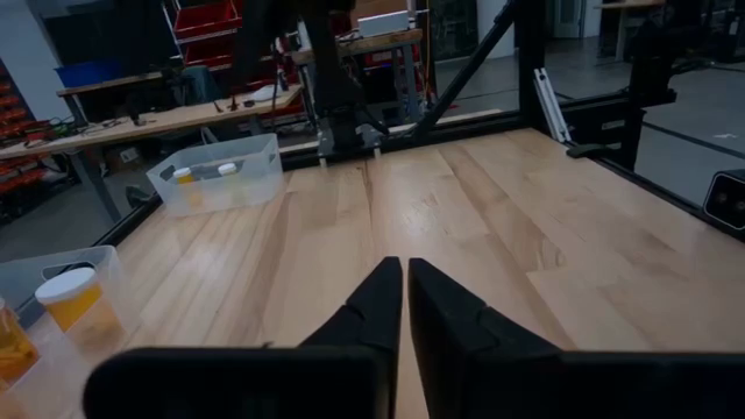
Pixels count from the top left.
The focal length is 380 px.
[request] Is my hand nearer to the bottle at pixel (19, 354) or to the white cap at pixel (71, 283)? Tell me briefly.
[reply] Looks like the white cap.
